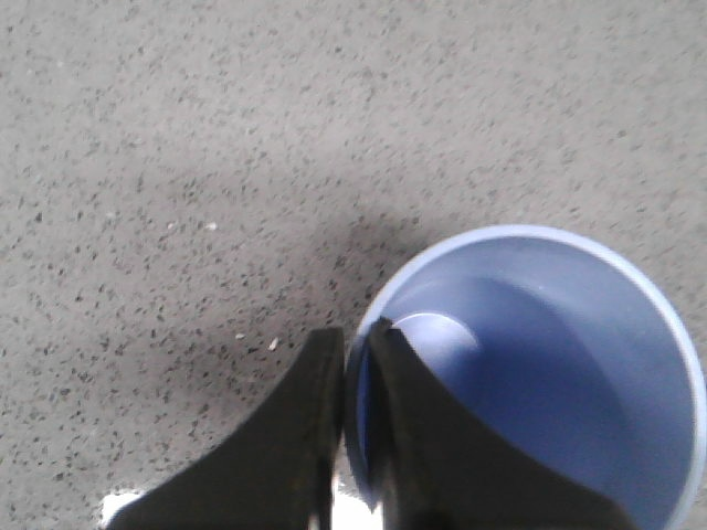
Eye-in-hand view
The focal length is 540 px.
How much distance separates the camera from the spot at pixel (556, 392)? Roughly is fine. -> The scene depth at the spot at pixel (556, 392) is 0.16 m.
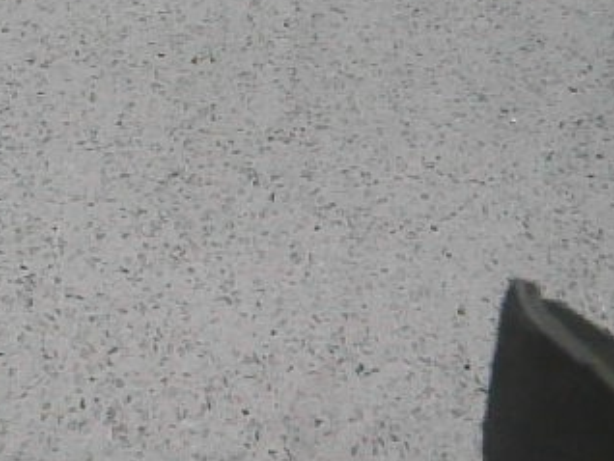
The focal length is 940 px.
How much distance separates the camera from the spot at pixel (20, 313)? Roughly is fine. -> The scene depth at the spot at pixel (20, 313) is 0.30 m.
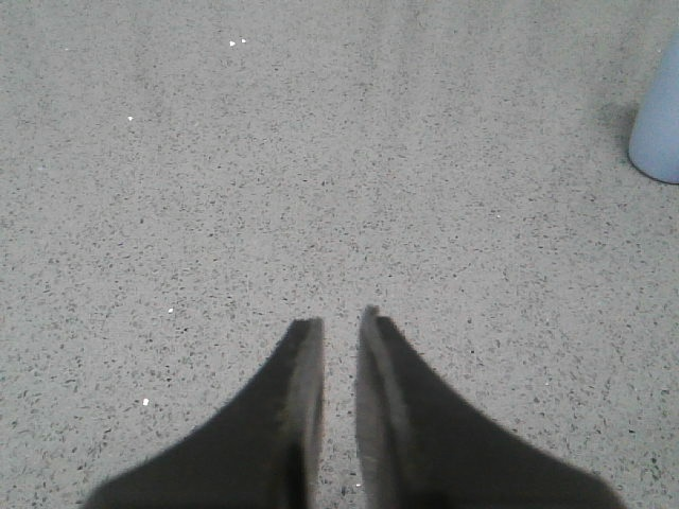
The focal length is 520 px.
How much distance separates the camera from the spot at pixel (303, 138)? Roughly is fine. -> The scene depth at the spot at pixel (303, 138) is 0.41 m.
